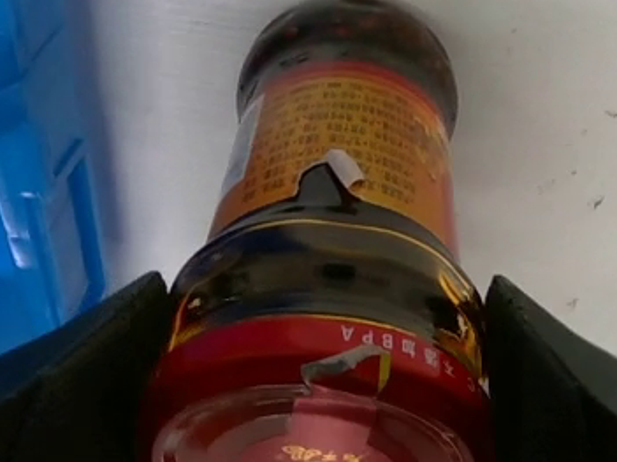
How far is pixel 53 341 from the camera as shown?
0.104 m

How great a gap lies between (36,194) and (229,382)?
0.375ft

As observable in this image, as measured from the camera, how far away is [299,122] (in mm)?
151

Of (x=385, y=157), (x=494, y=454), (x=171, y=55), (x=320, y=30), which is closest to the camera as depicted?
(x=494, y=454)

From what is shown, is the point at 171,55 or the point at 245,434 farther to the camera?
the point at 171,55

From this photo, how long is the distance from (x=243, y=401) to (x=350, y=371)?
0.017 meters

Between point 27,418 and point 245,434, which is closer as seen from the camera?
point 27,418

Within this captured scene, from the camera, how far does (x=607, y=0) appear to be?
193 millimetres

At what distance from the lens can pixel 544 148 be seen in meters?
0.231

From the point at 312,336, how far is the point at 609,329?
23.1 cm

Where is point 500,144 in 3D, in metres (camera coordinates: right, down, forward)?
(0.066, -0.030, 0.231)

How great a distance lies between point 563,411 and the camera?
77 mm

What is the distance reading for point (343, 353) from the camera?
4.03 inches

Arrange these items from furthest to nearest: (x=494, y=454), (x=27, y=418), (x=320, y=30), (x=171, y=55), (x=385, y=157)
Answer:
(x=171, y=55), (x=320, y=30), (x=385, y=157), (x=494, y=454), (x=27, y=418)

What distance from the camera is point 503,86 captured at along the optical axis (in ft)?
0.709

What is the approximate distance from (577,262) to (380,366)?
19.0cm

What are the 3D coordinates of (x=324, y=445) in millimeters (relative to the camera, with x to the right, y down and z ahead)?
(3, 35, 113)

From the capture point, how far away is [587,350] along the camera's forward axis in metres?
0.098

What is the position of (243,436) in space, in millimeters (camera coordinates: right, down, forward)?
(-10, 33, 112)

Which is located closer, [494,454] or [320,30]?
[494,454]

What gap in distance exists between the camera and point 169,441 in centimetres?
11.5

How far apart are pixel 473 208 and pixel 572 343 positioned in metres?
0.155

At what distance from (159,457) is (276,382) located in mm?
30
